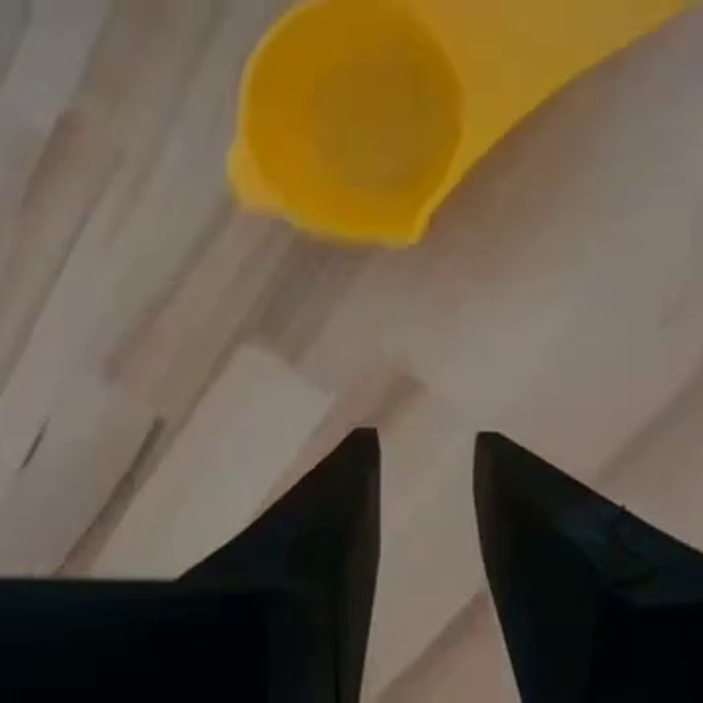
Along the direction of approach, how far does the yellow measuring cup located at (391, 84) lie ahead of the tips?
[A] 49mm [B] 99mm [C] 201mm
[B]
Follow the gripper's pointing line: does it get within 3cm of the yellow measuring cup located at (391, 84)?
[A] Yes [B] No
[B]
